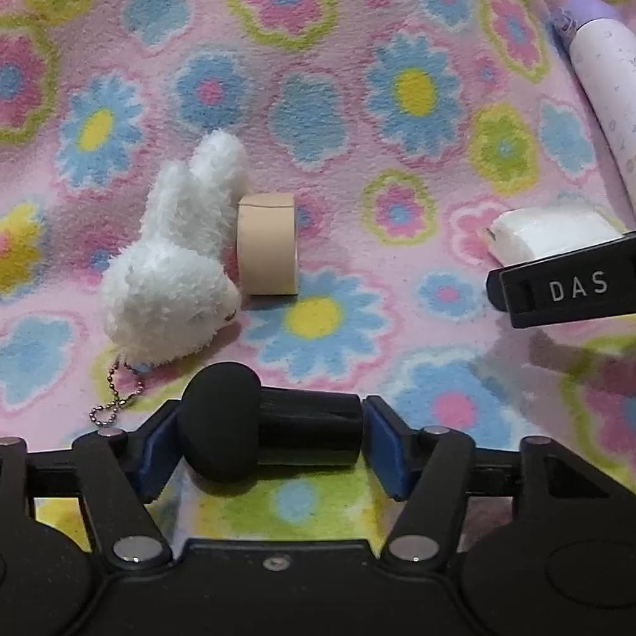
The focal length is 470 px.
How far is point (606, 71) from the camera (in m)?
0.229
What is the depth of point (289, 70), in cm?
24.5
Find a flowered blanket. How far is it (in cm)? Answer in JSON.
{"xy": [373, 40], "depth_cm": 24.6}
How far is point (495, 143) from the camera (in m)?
0.258
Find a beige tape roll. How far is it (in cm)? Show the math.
Location: (268, 238)
Opposite edges: (264, 194), (268, 294)
Size in pixels = sqrt((268 - 264)^2 + (294 - 194)^2) = 100 px
Actual size: about 4.6 cm
Distance = focal length * actual size / size in pixels = 470 * 4.6 / 100 = 21.6 cm
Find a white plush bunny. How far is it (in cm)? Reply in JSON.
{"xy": [167, 292], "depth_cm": 16.5}
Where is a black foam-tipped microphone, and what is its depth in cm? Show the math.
Location: (237, 425)
Opposite edges: (178, 428), (360, 403)
Size in pixels = sqrt((360 - 178)^2 + (428 - 403)^2) = 184 px
Actual size: about 5.4 cm
Distance = focal length * actual size / size in pixels = 470 * 5.4 / 184 = 13.8 cm
